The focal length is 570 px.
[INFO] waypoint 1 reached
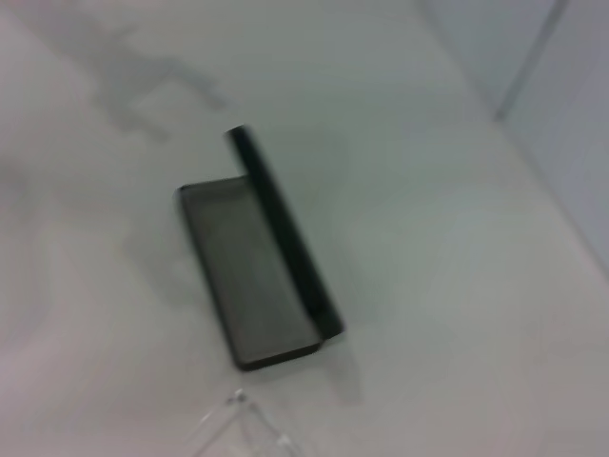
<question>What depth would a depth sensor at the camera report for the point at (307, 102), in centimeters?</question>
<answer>58.4 cm.</answer>
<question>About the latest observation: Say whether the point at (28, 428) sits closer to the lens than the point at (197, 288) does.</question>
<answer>Yes.</answer>
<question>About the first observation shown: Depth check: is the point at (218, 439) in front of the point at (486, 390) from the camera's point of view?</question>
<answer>Yes.</answer>
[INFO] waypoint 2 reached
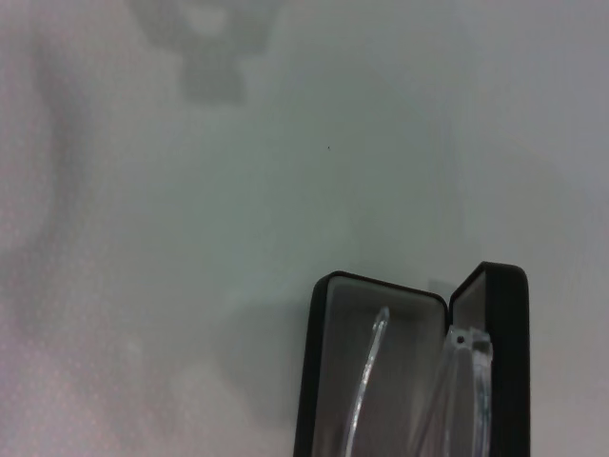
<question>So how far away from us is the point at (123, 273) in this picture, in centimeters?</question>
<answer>23.7 cm.</answer>
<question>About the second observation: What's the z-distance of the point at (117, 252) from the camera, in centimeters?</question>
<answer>23.8 cm.</answer>
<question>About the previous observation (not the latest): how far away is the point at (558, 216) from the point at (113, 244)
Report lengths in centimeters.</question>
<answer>40.9 cm.</answer>
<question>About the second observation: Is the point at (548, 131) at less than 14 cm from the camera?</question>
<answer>No.</answer>
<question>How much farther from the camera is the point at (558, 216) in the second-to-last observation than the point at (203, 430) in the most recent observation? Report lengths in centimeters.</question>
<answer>32.6 cm.</answer>
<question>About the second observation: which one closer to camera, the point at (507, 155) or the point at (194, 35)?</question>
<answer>The point at (194, 35).</answer>
